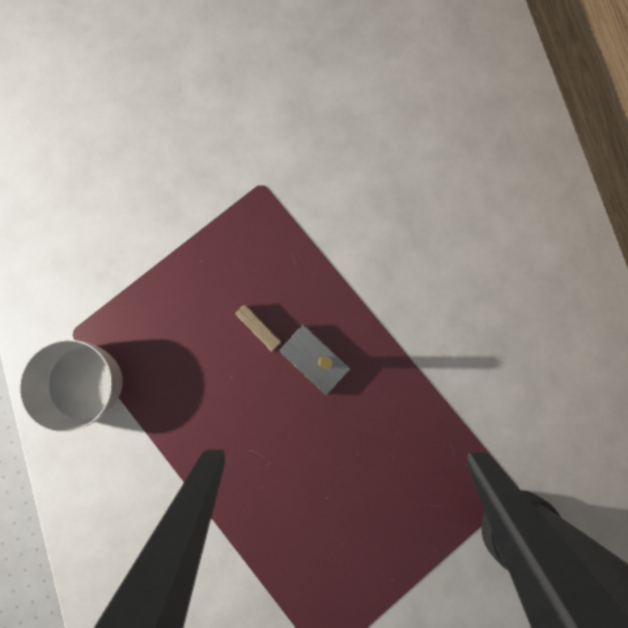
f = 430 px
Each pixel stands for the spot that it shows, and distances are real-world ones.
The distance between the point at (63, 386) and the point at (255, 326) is 240 mm.
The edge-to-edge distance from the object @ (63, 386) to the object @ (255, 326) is 148 mm.
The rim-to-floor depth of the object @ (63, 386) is 41 mm.
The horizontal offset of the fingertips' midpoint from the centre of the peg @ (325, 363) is 26 mm.
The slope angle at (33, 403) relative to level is 84°.
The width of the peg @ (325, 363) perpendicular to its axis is 13 mm.
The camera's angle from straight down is 6°.
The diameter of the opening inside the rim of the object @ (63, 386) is 98 mm.
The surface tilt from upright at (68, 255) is 90°.
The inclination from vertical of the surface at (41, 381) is 13°.
